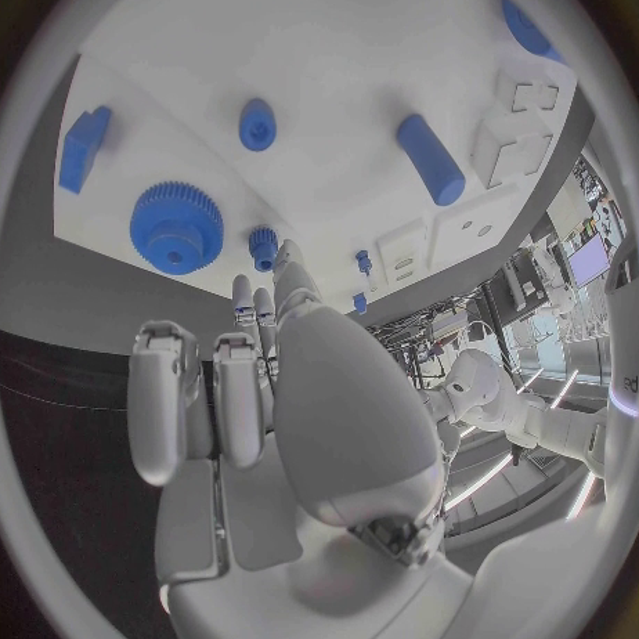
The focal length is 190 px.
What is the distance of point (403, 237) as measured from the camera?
0.16 m

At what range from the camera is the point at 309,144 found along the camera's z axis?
70 mm

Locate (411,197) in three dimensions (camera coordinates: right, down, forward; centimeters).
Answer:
(7.5, -7.9, 12.8)

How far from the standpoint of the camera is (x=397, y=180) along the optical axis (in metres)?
0.10

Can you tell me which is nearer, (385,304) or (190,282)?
(190,282)

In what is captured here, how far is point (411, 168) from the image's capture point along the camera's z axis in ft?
0.29

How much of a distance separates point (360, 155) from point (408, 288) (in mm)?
298

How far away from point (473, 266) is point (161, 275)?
0.52 m

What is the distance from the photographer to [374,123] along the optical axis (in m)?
0.07

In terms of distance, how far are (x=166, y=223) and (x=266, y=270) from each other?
7.4 centimetres

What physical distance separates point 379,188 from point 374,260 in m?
0.11

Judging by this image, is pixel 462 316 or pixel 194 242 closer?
pixel 194 242

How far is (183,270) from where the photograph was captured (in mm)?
104

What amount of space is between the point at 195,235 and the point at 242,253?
51mm

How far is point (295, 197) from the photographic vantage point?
0.316ft

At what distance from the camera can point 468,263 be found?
0.955 feet

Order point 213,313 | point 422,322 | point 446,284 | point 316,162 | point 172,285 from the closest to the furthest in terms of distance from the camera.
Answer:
point 316,162 < point 172,285 < point 213,313 < point 446,284 < point 422,322

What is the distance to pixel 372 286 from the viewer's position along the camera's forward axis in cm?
23.7

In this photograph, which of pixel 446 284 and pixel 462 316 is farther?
pixel 462 316

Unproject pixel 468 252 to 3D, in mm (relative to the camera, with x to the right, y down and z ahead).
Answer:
(233, -84, 231)

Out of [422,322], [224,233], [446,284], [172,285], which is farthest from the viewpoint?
[422,322]

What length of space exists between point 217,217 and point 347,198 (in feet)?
0.27

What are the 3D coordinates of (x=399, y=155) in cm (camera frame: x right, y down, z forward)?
(4.4, -7.2, 8.2)
